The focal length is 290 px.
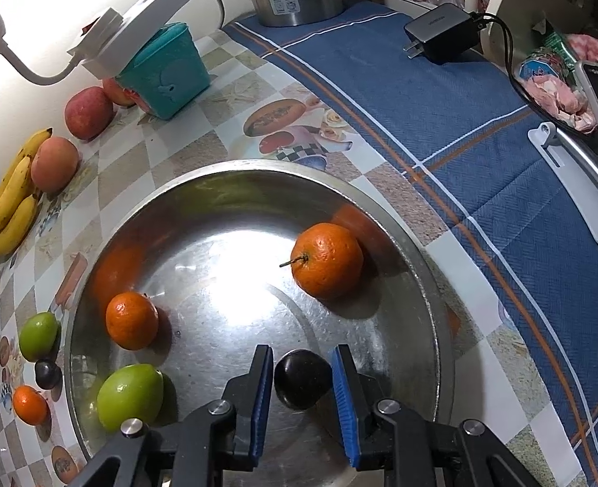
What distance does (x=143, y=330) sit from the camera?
14.7 cm

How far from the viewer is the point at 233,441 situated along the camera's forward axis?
0.209 feet

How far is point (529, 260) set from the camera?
0.443 ft

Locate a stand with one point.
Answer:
(579, 192)

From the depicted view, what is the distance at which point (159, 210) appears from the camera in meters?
0.173

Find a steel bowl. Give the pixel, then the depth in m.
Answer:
(436, 313), 0.108 m

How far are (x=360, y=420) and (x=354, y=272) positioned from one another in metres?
0.072

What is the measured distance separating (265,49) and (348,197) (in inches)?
10.31

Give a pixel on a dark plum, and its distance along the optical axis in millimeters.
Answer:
(302, 379), 107 millimeters

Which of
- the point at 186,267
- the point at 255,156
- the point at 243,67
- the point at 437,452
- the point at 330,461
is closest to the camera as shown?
the point at 437,452

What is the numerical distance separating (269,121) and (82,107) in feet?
0.895

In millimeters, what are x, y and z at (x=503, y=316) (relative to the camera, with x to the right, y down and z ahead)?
(114, 37, 126)

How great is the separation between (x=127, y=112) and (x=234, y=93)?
176mm

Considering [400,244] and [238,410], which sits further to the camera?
[400,244]

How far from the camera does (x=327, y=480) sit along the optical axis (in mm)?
110

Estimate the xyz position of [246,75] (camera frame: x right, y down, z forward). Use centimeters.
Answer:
(-5.4, -17.9, 26.3)

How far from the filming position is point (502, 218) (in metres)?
0.150

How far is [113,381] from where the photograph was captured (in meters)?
0.128

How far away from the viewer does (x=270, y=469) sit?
120 millimetres

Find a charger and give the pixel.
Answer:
[446, 33]

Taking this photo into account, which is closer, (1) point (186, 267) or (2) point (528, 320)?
(2) point (528, 320)
